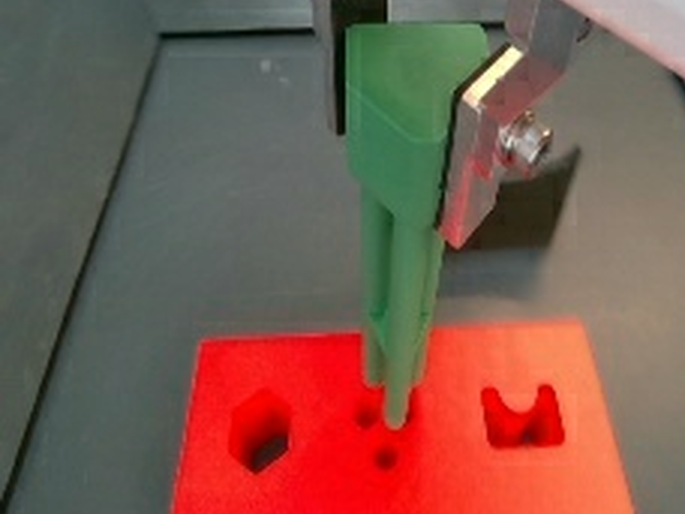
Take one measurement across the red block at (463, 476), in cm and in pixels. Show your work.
True size: about 22.6 cm
Opposite edges: (178, 476), (623, 476)
Size in the image = 623 - 178 = 445 px
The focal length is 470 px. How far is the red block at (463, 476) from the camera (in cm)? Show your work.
Distance = focal length * true size / size in the image = 470 * 22.6 / 445 = 23.9 cm
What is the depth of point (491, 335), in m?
0.276
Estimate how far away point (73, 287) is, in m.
0.348
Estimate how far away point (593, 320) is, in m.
0.338
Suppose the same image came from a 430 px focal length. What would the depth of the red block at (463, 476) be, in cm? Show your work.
Distance = focal length * true size / size in the image = 430 * 22.6 / 445 = 21.8 cm
